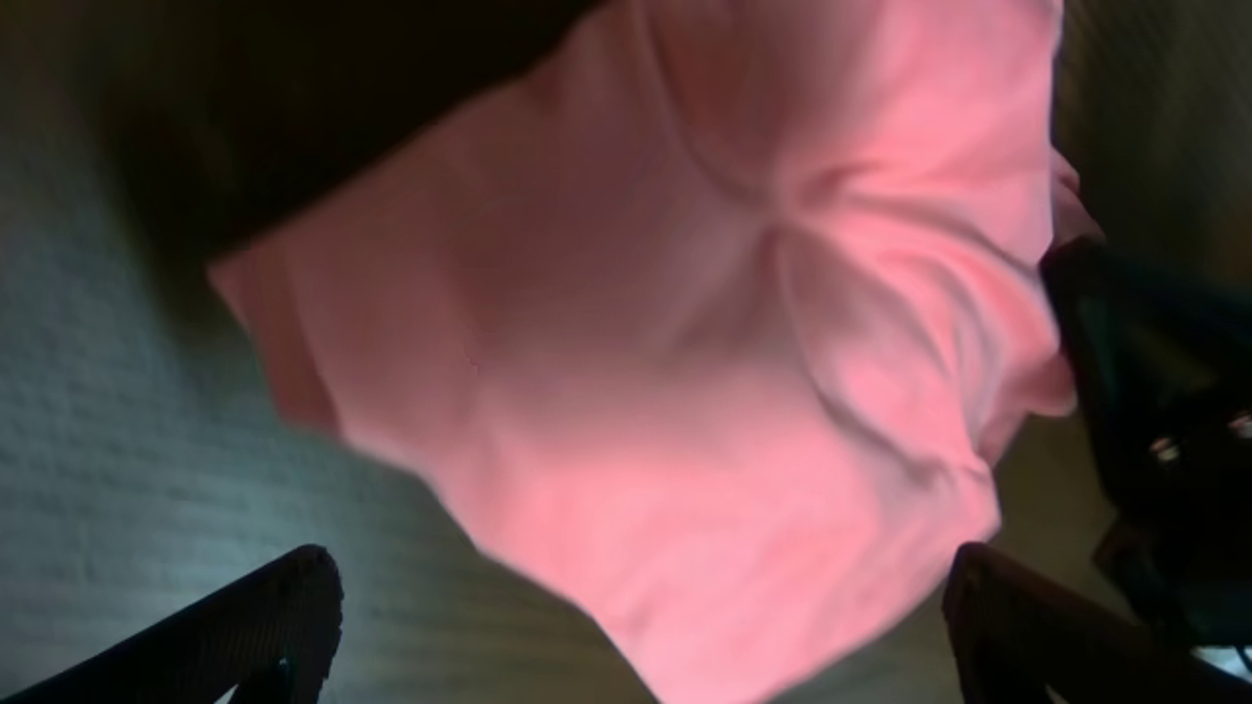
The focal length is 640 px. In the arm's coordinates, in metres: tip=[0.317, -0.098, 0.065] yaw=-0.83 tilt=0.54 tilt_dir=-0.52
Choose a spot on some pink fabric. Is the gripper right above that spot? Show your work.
Pink fabric: at (662, 311)
Spot straight below the gripper: (483, 413)
Error right in the image ≈ 0.044 m
Error up in the image ≈ 0.023 m
Image right, in the arm's axes = (cos(yaw), sin(yaw)) = (cos(-0.83), sin(-0.83)) = (0.675, -0.738)
Image up, in the arm's axes = (-sin(yaw), cos(yaw)) = (0.738, 0.675)
Move = error right × image right + error up × image up = 0.044 × (0.675, -0.738) + 0.023 × (0.738, 0.675) = (0.047, -0.017) m
New position = tip + move = (0.317, -0.098) + (0.047, -0.017) = (0.364, -0.115) m
Distance to move = √(0.047² + (-0.017)²) = 0.050 m
Lined up (within 0.02 m)? 0.050 ≥ 0.02, so no
